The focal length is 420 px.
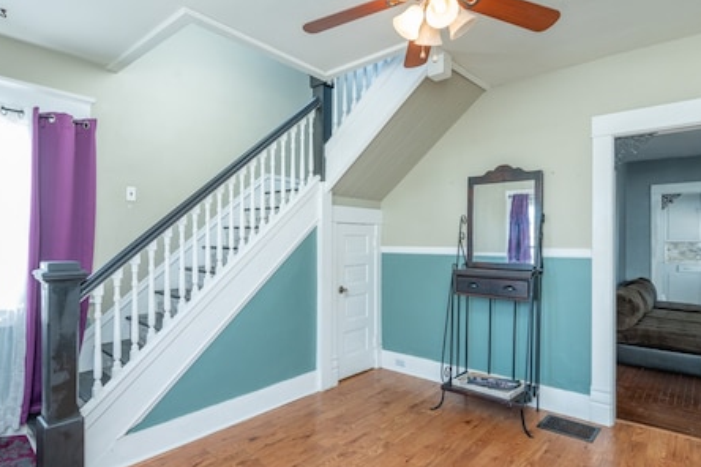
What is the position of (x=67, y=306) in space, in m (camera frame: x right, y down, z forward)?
(-1.52, 0.39, 2.17)

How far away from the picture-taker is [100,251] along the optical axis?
318 centimetres

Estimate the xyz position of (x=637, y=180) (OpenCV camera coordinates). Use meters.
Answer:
(4.70, -0.86, 7.28)

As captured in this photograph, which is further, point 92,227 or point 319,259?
point 319,259

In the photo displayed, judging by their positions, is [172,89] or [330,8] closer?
[330,8]

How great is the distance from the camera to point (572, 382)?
11.0ft

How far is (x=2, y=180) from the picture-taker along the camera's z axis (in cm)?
266

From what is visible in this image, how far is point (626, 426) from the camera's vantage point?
3148 millimetres

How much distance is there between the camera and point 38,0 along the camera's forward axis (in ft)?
7.82

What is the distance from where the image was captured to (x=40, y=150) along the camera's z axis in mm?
2834

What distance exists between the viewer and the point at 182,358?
9.00ft

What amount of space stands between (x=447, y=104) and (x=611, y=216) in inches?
62.7

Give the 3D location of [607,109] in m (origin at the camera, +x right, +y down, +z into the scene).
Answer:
(1.90, -0.92, 3.29)

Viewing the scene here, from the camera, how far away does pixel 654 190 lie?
23.4 feet

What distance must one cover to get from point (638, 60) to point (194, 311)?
359 cm

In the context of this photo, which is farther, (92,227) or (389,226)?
(389,226)

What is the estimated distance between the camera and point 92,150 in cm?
308

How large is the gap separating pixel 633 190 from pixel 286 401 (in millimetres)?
6837

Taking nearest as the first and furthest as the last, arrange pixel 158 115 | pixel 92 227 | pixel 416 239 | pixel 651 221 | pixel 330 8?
1. pixel 330 8
2. pixel 92 227
3. pixel 158 115
4. pixel 416 239
5. pixel 651 221

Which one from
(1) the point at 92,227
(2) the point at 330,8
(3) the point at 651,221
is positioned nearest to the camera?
(2) the point at 330,8

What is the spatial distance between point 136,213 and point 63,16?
1.46m

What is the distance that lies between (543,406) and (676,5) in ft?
9.46

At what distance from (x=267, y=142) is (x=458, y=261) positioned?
6.65 feet
